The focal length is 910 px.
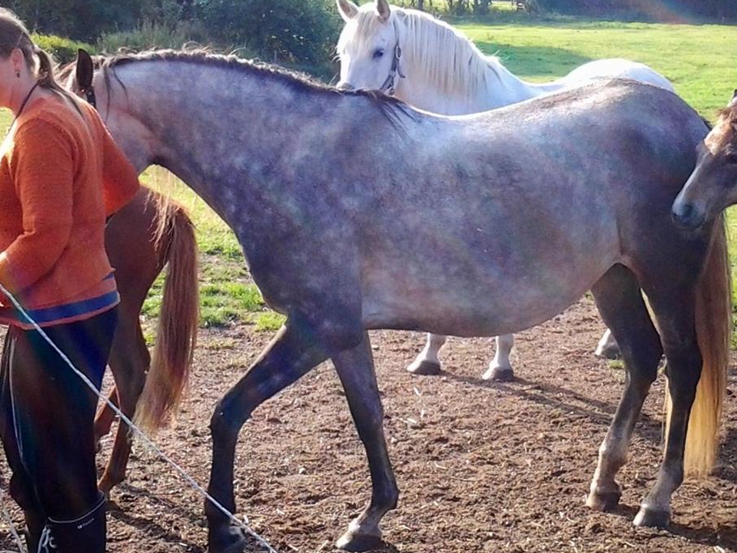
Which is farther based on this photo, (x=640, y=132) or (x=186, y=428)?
(x=186, y=428)

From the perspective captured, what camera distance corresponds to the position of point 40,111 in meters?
2.54

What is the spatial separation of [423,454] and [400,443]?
0.56 feet

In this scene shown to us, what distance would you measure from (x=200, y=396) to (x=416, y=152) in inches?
94.0

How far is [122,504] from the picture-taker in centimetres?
406

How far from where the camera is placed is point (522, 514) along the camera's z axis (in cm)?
399

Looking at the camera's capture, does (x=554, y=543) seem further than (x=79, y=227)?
Yes

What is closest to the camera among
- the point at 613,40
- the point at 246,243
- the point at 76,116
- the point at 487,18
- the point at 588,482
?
the point at 76,116

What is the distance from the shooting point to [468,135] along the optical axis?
12.1ft

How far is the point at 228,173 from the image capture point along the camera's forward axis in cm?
346

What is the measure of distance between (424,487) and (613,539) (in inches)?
35.4

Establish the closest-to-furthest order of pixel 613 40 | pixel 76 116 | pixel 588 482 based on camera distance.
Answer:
pixel 76 116 → pixel 588 482 → pixel 613 40

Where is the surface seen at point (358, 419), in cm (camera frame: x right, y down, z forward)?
(-4, 59, 379)

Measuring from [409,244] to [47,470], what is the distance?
1511mm

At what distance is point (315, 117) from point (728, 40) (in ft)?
113

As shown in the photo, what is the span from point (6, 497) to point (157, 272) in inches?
47.2

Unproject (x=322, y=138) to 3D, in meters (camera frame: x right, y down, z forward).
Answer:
(-0.18, -0.53, 3.49)

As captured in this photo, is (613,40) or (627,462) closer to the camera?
(627,462)

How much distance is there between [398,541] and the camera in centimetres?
377

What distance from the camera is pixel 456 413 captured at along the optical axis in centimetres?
514

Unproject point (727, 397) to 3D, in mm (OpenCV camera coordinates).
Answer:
(2119, 715, 5308)

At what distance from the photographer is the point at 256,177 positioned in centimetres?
344

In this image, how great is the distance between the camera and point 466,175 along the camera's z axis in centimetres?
358
